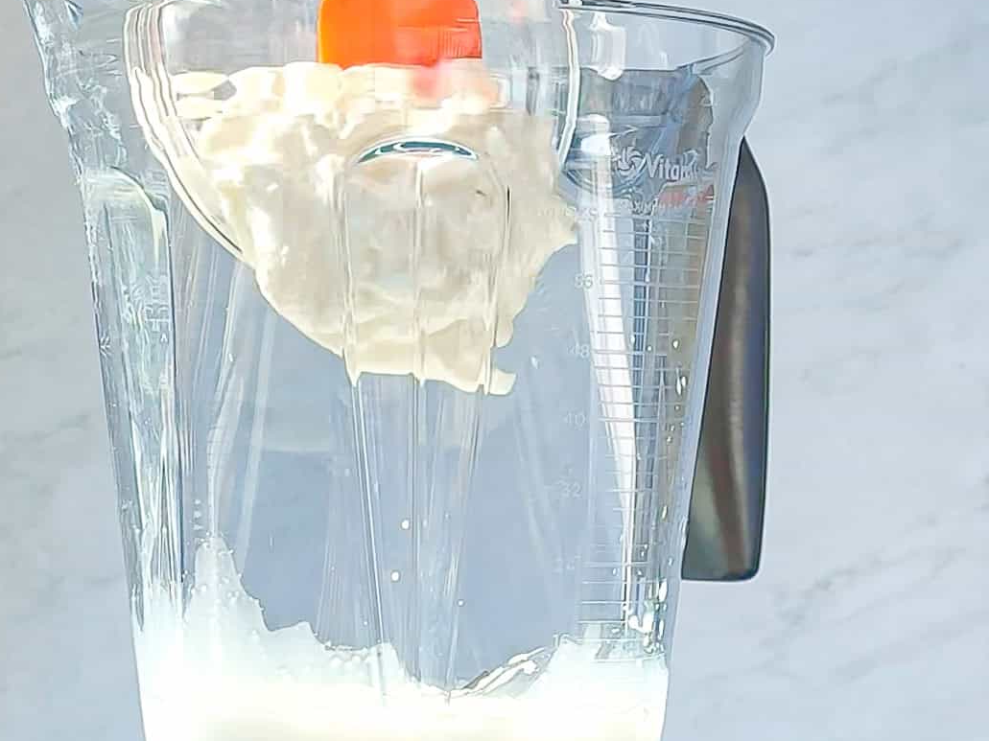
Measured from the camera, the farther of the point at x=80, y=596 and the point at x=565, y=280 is the point at x=80, y=596.
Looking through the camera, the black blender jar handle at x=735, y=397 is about 72.3 centimeters away.
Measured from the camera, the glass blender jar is 65.3 centimeters away.
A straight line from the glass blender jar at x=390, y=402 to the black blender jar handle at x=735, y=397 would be 11.8 centimeters long.
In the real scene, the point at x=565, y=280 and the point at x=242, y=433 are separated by 9.1 centimeters, point to point.
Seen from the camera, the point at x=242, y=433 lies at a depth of 66.0 centimeters.
